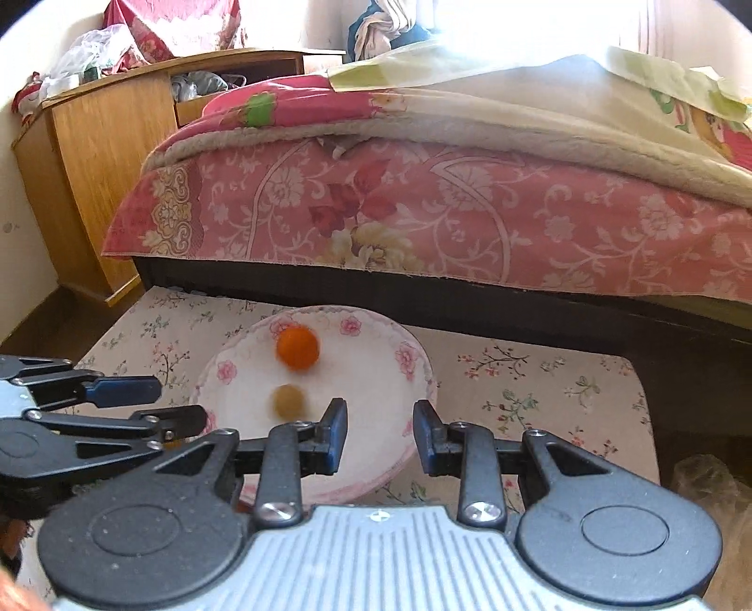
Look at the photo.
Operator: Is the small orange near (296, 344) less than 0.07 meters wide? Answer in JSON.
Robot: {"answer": true}
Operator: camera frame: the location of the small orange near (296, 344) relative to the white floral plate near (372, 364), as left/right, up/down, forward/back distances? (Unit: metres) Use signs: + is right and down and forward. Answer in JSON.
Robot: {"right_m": -0.060, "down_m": -0.015, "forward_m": -0.006}
